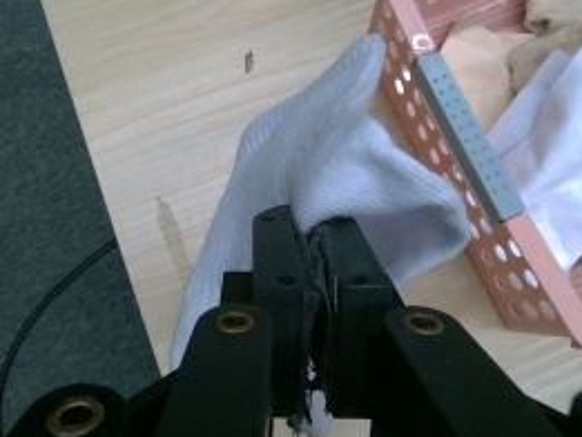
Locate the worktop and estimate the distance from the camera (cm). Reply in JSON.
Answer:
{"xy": [154, 56], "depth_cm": 30.4}

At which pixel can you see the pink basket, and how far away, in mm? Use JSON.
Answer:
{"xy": [456, 123], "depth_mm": 210}

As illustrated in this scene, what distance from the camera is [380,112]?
300 mm

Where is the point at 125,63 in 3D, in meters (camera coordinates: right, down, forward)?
(-0.105, -0.099, 0.302)

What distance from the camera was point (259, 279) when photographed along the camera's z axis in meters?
0.086

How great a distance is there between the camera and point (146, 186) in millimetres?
284

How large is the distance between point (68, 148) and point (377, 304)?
39.48 inches

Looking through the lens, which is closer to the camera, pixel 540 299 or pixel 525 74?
pixel 540 299

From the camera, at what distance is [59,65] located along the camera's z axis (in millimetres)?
997

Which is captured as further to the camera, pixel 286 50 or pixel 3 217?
pixel 3 217

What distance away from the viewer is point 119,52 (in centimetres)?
30.3

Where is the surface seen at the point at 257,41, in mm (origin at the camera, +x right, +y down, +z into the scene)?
(-22, -113, 308)

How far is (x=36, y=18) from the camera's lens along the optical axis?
102.1 cm

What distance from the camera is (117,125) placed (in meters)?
0.292

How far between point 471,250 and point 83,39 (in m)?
0.272

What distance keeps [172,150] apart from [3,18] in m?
1.000

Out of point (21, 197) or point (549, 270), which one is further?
point (21, 197)

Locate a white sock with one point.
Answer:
(328, 154)

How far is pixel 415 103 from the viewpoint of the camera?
0.263 metres

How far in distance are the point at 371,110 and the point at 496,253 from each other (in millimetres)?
112
